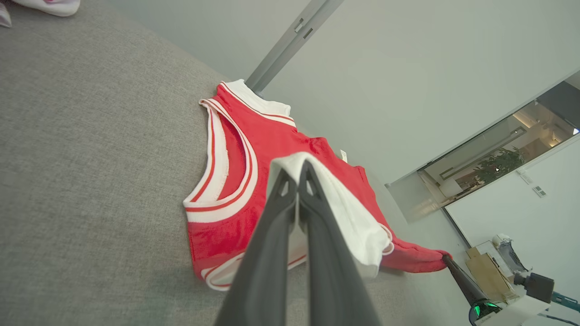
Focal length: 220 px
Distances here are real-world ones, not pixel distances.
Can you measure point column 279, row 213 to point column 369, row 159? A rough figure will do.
1115mm
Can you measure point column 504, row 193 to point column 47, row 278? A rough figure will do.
4421mm
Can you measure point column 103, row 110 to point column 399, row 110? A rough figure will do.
961mm
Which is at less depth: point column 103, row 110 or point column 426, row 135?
Point column 103, row 110
